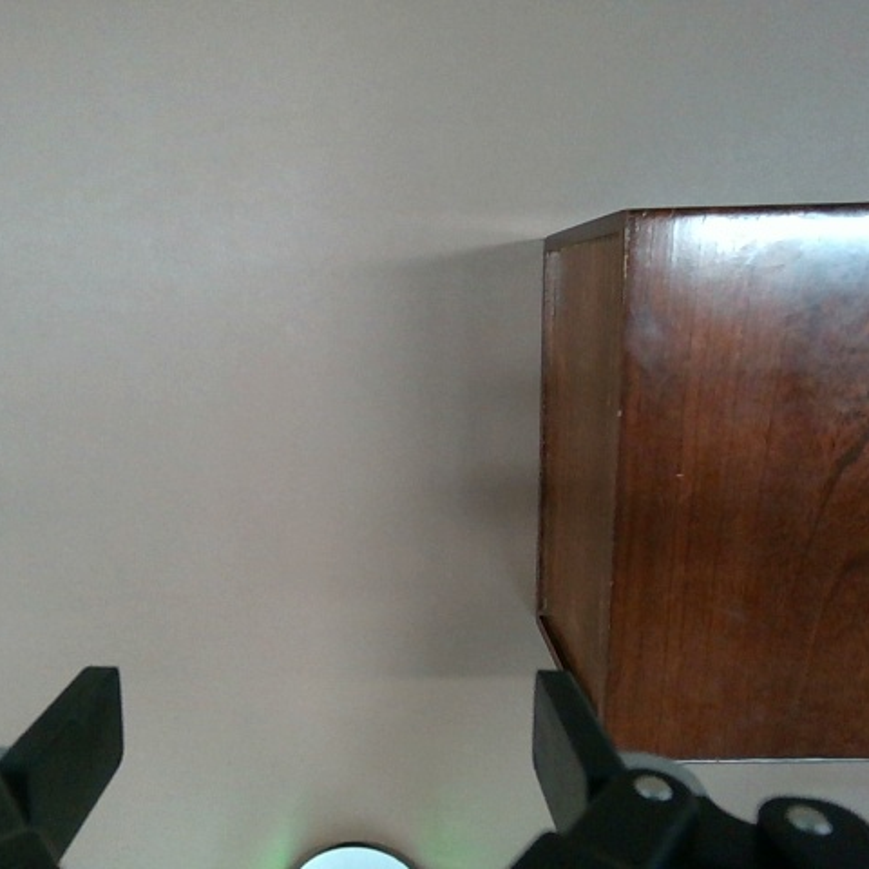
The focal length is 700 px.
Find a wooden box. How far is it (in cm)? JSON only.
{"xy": [741, 524], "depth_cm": 41.6}
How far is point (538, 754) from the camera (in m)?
0.147
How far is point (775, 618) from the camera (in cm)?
42.8
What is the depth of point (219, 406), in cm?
62.6
